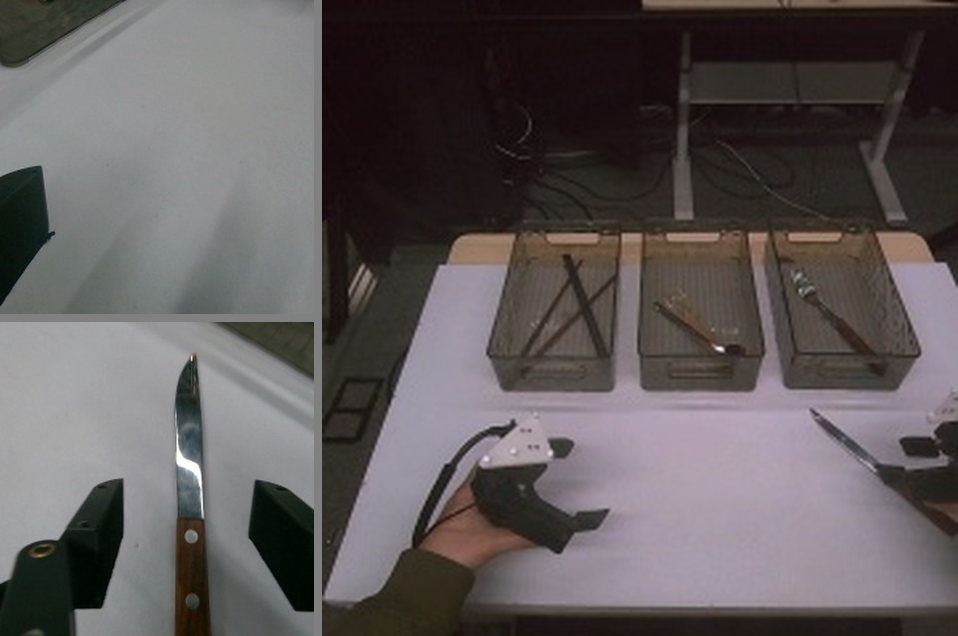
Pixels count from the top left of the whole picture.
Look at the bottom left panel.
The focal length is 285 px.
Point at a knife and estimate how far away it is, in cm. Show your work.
Location: (190, 518)
Endpoints: (177, 495), (203, 495)
Size in the image = 203 - 177 = 26 px
Actual size ≈ 1.3 cm
Depth = focal length × actual size / size in the image = 285 × 1.3 / 26 = 14.2 cm
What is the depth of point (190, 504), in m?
0.14
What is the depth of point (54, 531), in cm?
14.4
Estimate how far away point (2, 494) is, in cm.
15.3
